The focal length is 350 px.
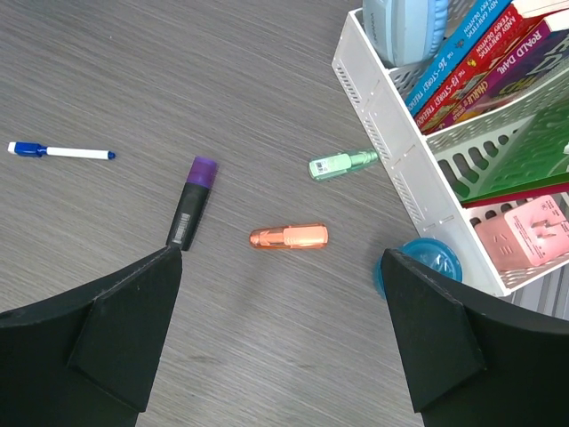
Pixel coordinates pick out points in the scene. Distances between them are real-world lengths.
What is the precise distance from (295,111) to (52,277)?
12.94 inches

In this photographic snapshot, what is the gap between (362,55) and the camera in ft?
1.241

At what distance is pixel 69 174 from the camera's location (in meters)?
0.388

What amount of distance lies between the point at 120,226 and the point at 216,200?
0.107 metres

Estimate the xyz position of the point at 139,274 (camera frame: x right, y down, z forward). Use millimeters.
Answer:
(-45, 19, 107)

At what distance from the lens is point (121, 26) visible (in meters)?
0.443

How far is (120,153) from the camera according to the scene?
1.312ft

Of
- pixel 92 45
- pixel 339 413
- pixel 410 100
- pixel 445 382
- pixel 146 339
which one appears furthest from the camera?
pixel 92 45

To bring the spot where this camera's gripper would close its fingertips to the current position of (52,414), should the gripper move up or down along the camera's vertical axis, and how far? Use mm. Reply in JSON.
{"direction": "down", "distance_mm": 24}

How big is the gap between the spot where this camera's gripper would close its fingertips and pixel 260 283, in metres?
0.235

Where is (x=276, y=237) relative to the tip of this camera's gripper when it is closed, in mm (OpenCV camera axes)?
(-7, 9, 227)

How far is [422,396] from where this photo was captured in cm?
10.4

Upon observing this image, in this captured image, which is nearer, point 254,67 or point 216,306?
point 216,306

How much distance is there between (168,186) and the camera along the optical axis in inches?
15.53

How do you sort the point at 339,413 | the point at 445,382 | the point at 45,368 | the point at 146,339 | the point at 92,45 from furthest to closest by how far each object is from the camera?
the point at 92,45
the point at 339,413
the point at 146,339
the point at 445,382
the point at 45,368

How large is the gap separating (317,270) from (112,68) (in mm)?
350

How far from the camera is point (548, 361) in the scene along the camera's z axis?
55 millimetres

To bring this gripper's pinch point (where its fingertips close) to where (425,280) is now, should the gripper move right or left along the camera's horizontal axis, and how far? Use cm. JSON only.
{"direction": "right", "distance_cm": 4.4}

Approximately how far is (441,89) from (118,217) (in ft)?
1.183

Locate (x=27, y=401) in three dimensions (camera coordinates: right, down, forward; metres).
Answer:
(-0.049, 0.036, 0.065)

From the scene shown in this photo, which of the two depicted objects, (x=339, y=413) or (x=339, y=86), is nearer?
(x=339, y=413)

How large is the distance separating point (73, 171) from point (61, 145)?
3.6 cm

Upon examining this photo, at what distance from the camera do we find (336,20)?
0.475 meters

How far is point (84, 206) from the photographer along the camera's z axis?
1.249 ft

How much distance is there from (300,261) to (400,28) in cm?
25.0

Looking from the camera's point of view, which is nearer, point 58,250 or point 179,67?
point 58,250

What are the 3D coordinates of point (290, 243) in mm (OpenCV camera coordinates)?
(5, 33, 376)
